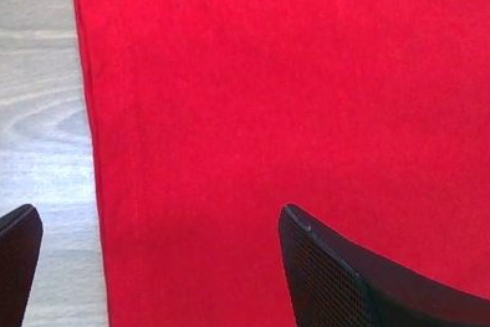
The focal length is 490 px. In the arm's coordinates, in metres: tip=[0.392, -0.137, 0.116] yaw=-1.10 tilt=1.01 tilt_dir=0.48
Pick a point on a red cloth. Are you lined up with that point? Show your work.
Red cloth: pixel (330, 32)
Where the gripper would land, going straight down: (168, 212)
Offset right in the picture ≈ 0.086 m
Offset up in the picture ≈ 0.094 m
Picture right, in the arm's axes = (cos(yaw), sin(yaw)) = (cos(-1.10), sin(-1.10)) = (0.454, -0.891)
Picture up, in the arm's axes = (-sin(yaw), cos(yaw)) = (0.891, 0.454)
Move = offset right × picture right + offset up × picture up = 0.086 × (0.454, -0.891) + 0.094 × (0.891, 0.454) = (0.123, -0.034) m
New position = tip + move = (0.392, -0.137) + (0.123, -0.034) = (0.515, -0.171) m
Distance to move = √(0.123² + (-0.034)²) = 0.128 m
Lined up (within 0.02 m)? 0.128 ≥ 0.02, so no
